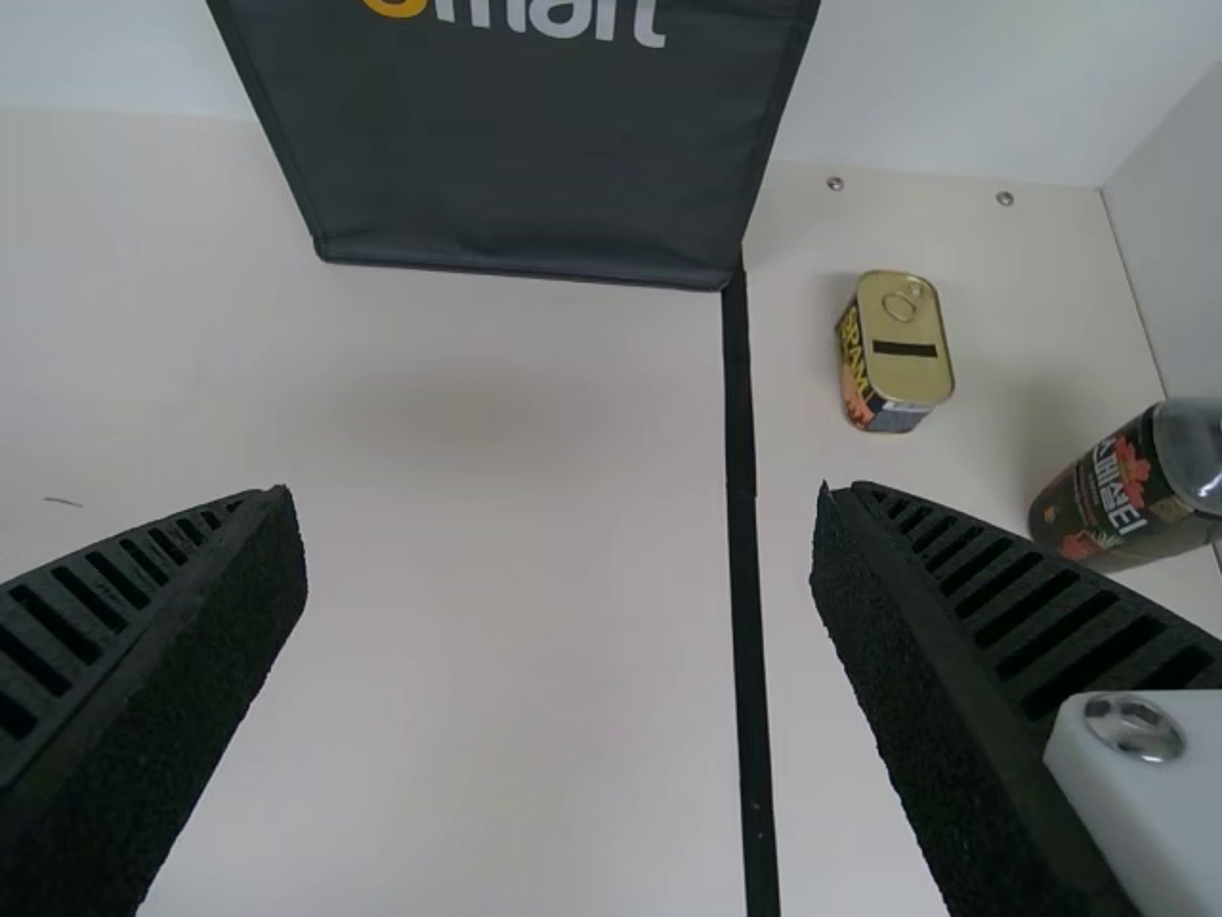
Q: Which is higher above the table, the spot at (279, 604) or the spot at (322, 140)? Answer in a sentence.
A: The spot at (279, 604) is higher.
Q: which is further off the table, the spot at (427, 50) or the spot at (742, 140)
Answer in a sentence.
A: It's the spot at (427, 50).
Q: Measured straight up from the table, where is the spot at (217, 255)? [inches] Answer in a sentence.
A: It's 0.0 in up.
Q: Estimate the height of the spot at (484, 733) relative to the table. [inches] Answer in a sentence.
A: It's 0.0 in up.
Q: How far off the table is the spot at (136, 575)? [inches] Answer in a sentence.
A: It's 13.6 in up.
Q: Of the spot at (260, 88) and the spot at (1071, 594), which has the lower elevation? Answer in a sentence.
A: It's the spot at (260, 88).
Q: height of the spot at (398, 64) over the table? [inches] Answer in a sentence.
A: Its height is 6.3 in.
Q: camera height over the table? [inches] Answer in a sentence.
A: The camera is at 17.1 in.
